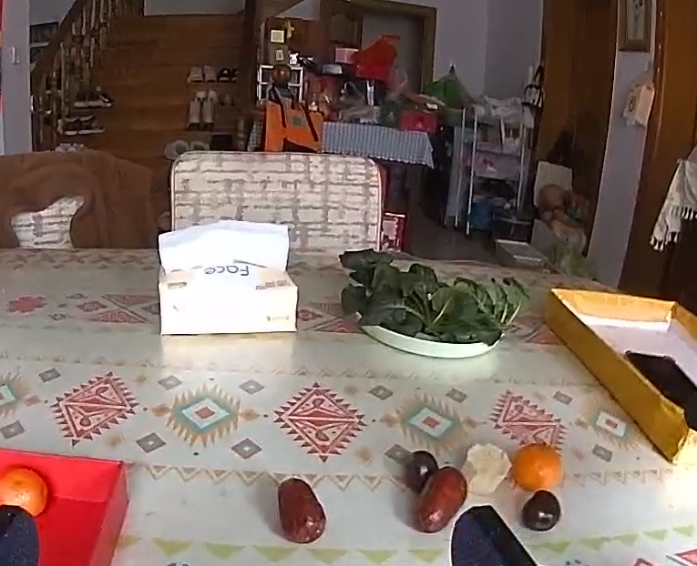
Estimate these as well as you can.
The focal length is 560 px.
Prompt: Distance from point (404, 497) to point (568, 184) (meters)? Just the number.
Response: 3.9

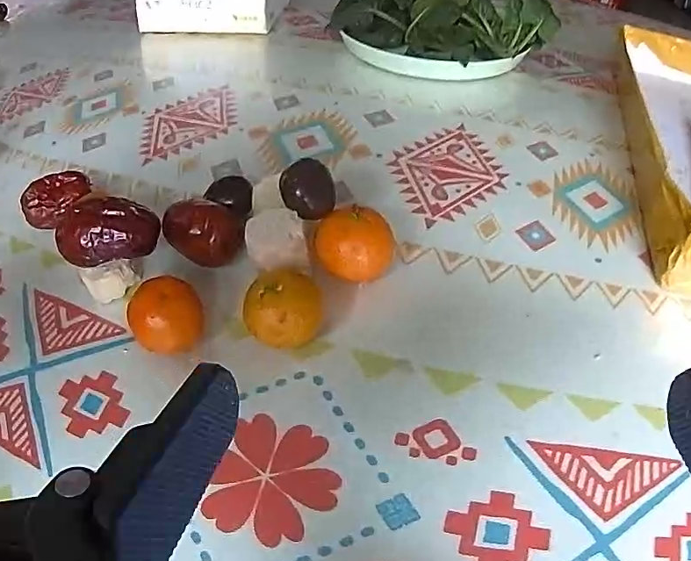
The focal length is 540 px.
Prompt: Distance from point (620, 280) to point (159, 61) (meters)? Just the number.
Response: 0.4

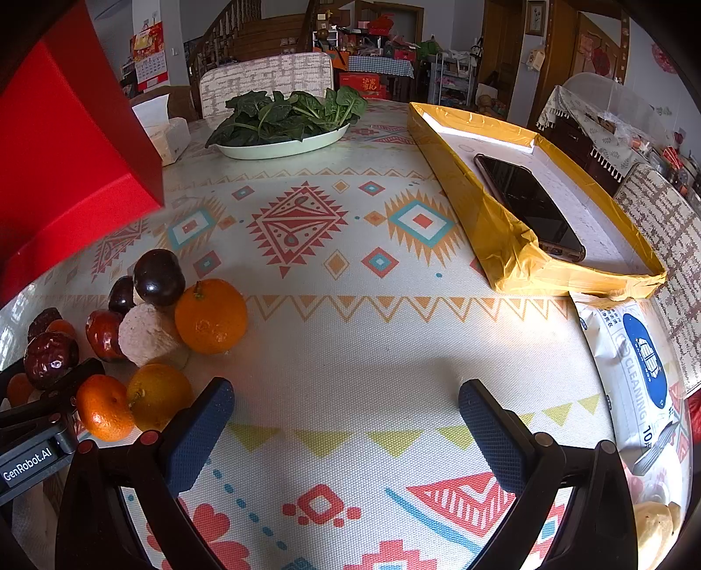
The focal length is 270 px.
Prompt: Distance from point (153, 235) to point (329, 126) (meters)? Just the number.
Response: 0.2

